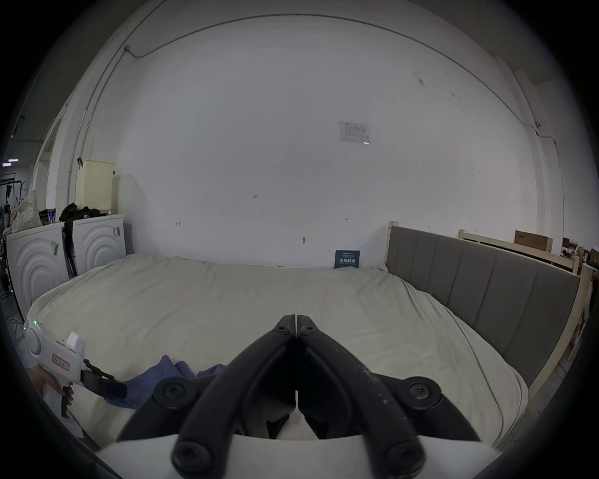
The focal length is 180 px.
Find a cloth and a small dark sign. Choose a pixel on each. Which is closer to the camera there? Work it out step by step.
Cloth: pixel (360, 302), depth ≈ 67.4 cm
Small dark sign: pixel (344, 258), depth ≈ 121.8 cm
Depths: 67.4 < 121.8
Closer: cloth
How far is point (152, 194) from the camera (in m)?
1.130
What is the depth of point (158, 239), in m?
1.184
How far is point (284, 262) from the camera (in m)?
1.217
